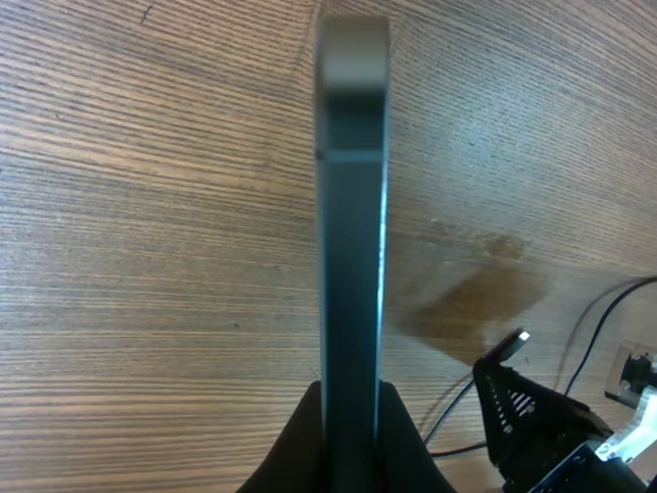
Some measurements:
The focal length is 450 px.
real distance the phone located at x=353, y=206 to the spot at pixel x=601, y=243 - 13 in
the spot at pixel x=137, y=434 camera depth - 11 in
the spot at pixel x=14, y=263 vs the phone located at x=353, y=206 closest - the phone located at x=353, y=206
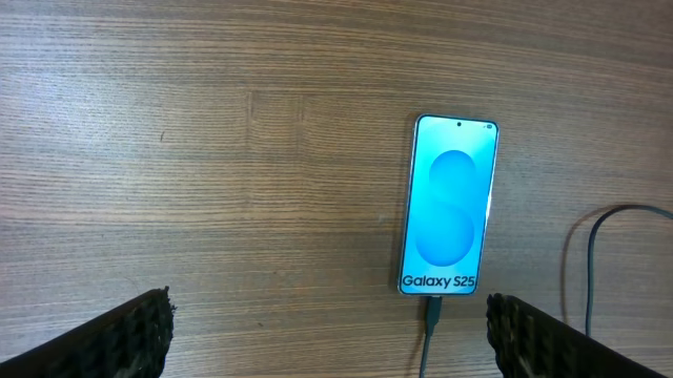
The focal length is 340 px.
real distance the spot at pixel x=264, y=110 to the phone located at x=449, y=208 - 6 in
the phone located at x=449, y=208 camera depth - 11 in
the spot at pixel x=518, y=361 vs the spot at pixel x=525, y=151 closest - the spot at pixel x=518, y=361
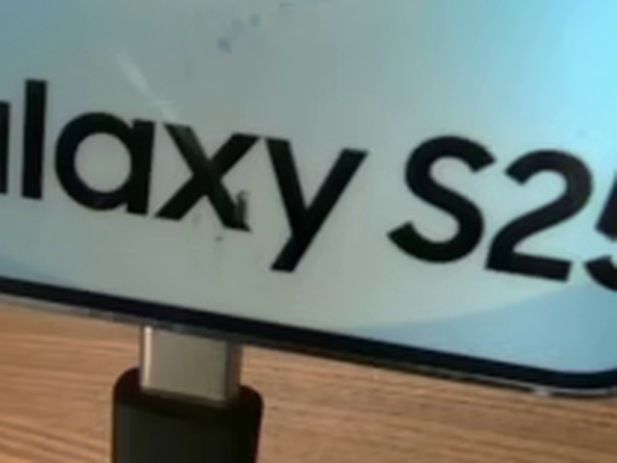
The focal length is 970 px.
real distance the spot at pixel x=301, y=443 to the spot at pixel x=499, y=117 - 10 in
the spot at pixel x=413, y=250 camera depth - 3 in
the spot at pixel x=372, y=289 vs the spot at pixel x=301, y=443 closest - the spot at pixel x=372, y=289
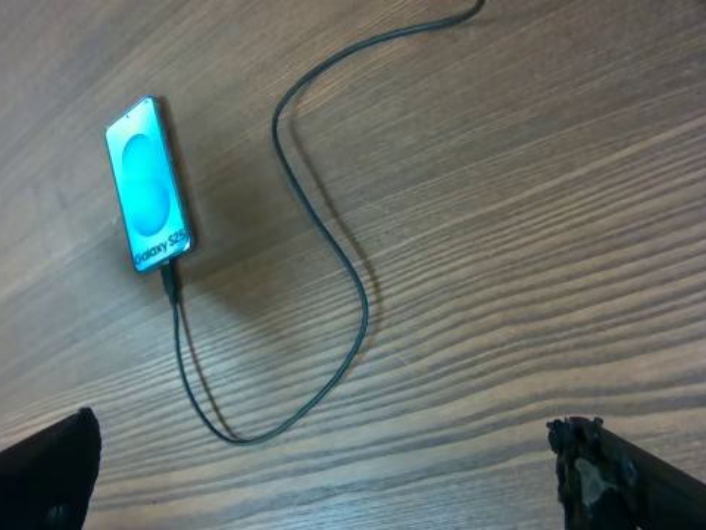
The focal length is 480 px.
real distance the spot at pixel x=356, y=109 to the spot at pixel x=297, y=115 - 2 in
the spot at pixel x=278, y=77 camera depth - 14 in
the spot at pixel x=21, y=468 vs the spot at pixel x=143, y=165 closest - the spot at pixel x=21, y=468
